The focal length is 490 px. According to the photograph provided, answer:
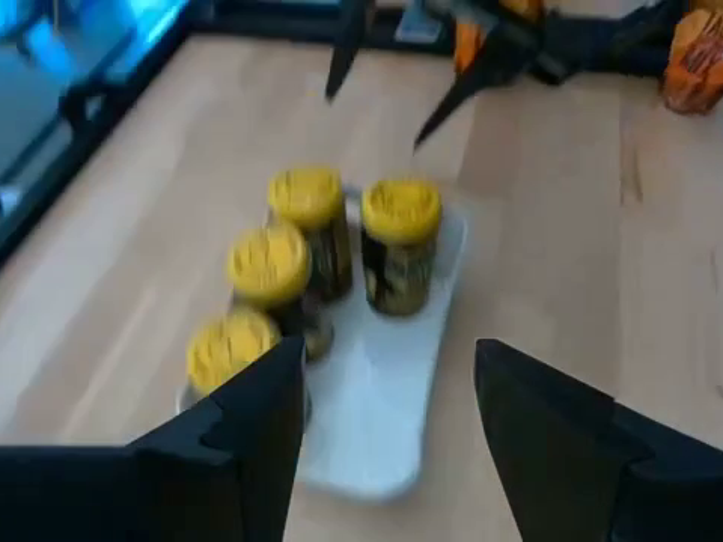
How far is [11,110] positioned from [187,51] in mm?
1971

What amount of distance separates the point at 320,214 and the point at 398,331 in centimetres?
11.8

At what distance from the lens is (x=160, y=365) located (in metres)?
0.369

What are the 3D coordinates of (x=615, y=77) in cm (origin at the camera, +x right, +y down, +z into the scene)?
(26.9, -20.6, 53.2)

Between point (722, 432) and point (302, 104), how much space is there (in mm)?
467

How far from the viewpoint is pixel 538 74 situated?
21.08 inches

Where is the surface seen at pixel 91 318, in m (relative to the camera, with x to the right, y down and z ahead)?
(-0.228, 0.040, 0.396)

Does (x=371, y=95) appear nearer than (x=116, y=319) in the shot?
No

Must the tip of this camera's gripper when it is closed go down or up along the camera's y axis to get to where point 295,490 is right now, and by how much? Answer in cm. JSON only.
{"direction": "down", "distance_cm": 12.3}

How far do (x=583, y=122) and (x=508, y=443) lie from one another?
48.4cm

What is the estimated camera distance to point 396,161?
1.574 feet

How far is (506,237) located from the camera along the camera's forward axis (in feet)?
1.382

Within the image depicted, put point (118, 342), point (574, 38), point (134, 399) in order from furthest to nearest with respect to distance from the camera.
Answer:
point (574, 38) > point (118, 342) > point (134, 399)

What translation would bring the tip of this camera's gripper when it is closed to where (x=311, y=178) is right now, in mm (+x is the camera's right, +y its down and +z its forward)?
(-37, -80, 206)

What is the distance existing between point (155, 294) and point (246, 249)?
6.53 inches

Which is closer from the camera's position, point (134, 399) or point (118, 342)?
point (134, 399)

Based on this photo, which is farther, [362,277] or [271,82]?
[271,82]

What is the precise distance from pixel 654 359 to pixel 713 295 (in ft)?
0.255

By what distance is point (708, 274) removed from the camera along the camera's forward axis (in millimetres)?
390

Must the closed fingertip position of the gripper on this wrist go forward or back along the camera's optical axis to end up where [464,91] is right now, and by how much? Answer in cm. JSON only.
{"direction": "forward", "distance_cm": 18.0}

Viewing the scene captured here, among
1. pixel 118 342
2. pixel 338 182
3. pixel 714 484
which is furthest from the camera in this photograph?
pixel 118 342

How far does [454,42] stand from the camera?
558 millimetres

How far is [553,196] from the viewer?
1.455 feet

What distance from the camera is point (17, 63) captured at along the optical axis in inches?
88.14

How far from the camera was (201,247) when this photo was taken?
0.433 m

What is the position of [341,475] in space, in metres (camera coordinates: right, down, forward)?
(-0.014, 0.132, 0.314)

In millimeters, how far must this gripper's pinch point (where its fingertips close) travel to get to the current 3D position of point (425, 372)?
251
